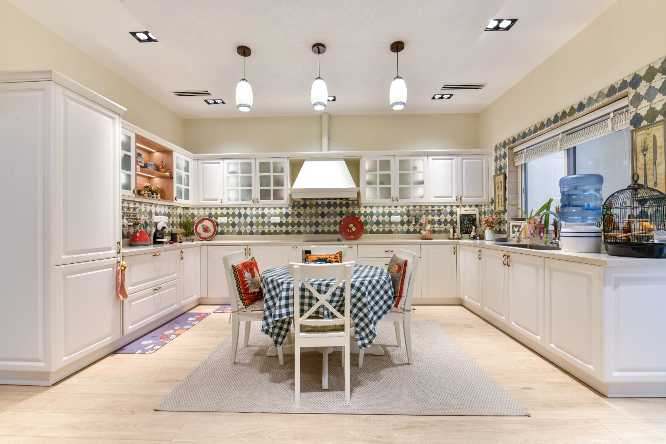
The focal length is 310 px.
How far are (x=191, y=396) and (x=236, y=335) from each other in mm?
538

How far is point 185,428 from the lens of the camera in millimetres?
1714

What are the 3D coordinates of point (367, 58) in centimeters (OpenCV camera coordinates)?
(34, -162, 304)

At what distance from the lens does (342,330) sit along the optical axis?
2.12 meters

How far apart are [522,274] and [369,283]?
160 cm

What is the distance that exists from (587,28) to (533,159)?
4.67 ft

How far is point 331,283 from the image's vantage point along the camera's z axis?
2049mm

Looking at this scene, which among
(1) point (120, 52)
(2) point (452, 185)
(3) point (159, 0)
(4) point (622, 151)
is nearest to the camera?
(3) point (159, 0)

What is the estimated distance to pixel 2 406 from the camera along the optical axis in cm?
193

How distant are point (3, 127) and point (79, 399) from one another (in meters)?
1.93

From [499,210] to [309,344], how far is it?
3657 millimetres

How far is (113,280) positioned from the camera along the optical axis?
266cm

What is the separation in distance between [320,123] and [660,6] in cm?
381

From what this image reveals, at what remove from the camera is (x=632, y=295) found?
1936 mm

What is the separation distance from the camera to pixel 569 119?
3.02 meters

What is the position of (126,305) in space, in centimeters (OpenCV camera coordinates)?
(-190, 77, 284)

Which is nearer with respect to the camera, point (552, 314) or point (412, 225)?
point (552, 314)

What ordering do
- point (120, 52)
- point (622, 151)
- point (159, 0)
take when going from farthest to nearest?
point (120, 52)
point (622, 151)
point (159, 0)

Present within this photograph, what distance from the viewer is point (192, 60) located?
301 cm

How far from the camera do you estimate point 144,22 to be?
7.95 feet

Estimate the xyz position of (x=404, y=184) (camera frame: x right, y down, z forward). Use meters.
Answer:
(1.10, -0.58, 4.77)

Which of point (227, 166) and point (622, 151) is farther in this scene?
point (227, 166)

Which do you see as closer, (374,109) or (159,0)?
(159,0)
